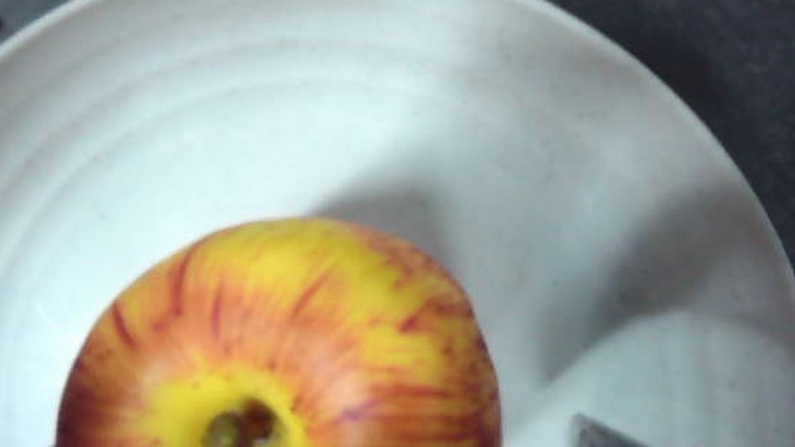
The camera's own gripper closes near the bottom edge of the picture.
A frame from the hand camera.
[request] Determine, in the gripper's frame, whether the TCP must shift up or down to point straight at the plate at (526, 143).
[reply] up
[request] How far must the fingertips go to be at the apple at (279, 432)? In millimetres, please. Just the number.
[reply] 48
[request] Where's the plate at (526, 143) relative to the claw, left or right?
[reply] right
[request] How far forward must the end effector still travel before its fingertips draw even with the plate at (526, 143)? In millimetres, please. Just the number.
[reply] 27
